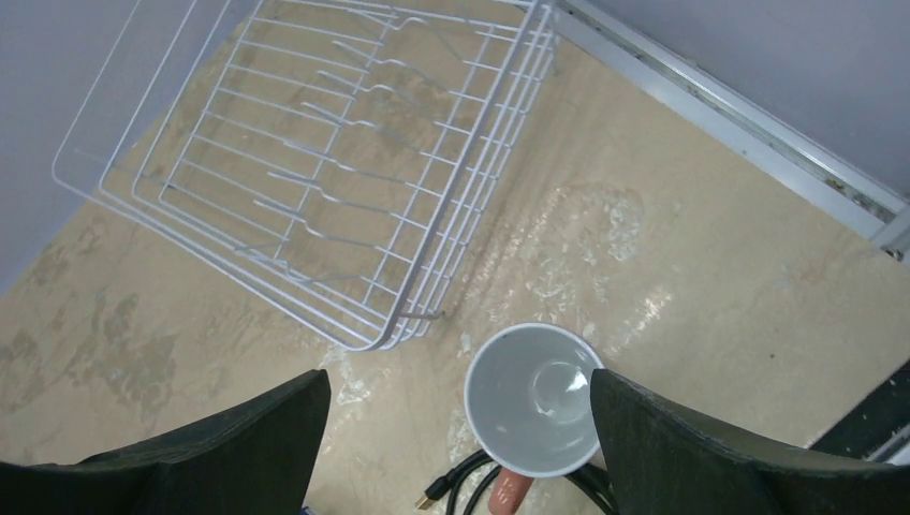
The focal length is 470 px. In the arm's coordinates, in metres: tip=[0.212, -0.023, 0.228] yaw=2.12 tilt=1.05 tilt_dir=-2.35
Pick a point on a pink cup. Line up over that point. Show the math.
Pink cup: at (533, 400)
Spot straight below the gripper: (568, 386)
Error right in the picture ≈ -0.025 m
Error up in the picture ≈ -0.010 m
Picture right, in the arm's axes = (cos(yaw), sin(yaw)) = (cos(2.12), sin(2.12)) = (-0.522, 0.853)
Picture up, in the arm's axes = (-sin(yaw), cos(yaw)) = (-0.853, -0.522)
Move = error right × picture right + error up × picture up = -0.025 × (-0.522, 0.853) + (-0.010) × (-0.853, -0.522) = (0.022, -0.016) m
New position = tip + move = (0.212, -0.023) + (0.022, -0.016) = (0.234, -0.039) m
Length of the move = √(0.022² + (-0.016)²) = 0.027 m
Lined up to begin with (within 0.02 m)? 0.027 ≥ 0.02, so no
